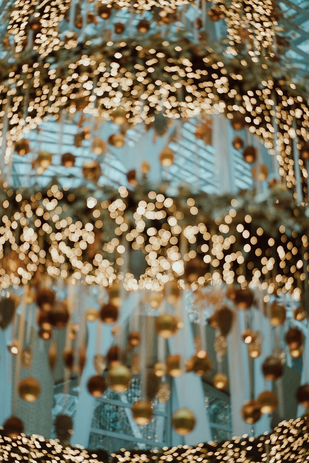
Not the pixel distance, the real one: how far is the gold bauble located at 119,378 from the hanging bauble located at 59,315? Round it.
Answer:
about 0.3 meters
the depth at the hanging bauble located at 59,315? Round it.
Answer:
about 3.0 meters
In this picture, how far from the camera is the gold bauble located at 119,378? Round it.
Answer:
about 3.0 meters
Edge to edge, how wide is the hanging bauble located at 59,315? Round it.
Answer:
about 0.1 meters
